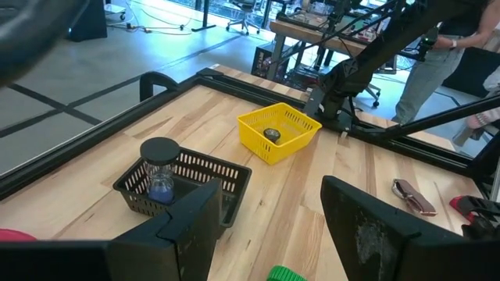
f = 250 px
Question: Assess: is the dark cap at (160, 148) too wide for a finger spread of 0.021m?
[1] No [2] Yes
Answer: [2] Yes

Question: Centring the dark cap at (160, 148) horizontally in the frame: does it need to travel right or left?
[1] right [2] left
Answer: [1] right

